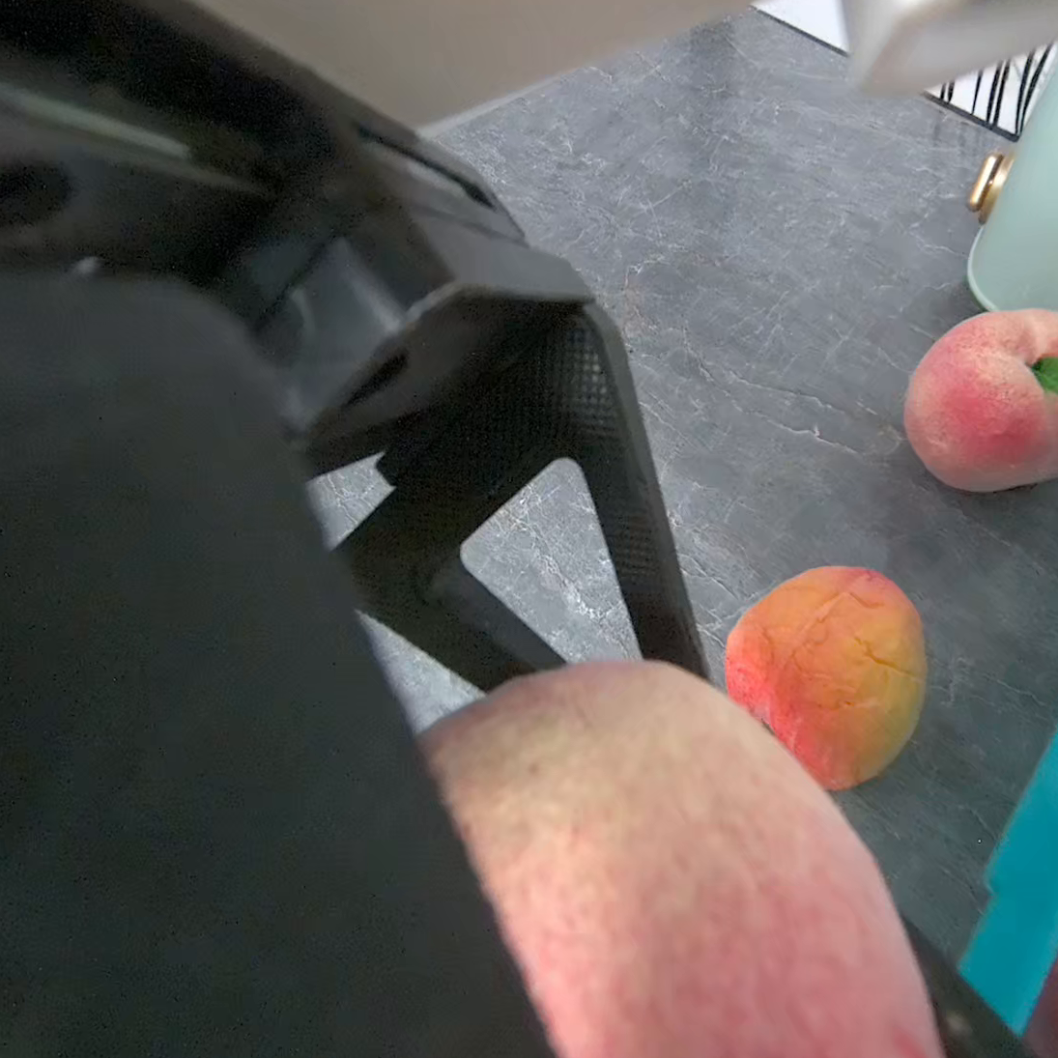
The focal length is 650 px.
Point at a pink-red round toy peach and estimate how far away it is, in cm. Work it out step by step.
Position in the image: (997, 433)
Edge pixels: (998, 312), (1026, 483)
Apparent span = √((1026 - 998)² + (483 - 312)²) = 173 px
Physical span ≈ 6.9 cm
Depth = focal length × physical span / apparent span = 650 × 6.9 / 173 = 25.9 cm
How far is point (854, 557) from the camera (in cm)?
30.2
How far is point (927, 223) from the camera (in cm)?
41.6
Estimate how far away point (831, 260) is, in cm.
41.0
